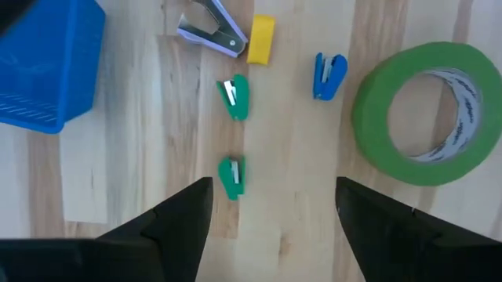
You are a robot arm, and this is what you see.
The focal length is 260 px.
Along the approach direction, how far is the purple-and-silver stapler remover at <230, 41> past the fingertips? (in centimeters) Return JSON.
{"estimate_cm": 13.0}
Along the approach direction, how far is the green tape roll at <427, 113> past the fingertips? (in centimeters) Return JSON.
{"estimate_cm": 13.3}
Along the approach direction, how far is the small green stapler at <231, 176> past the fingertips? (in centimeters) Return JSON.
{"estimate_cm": 10.7}
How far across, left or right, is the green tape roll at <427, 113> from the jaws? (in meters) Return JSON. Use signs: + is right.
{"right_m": 0.152}
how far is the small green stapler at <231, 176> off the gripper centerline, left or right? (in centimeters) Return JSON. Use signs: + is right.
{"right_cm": -2.9}
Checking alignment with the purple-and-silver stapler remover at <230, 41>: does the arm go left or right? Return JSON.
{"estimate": "left"}
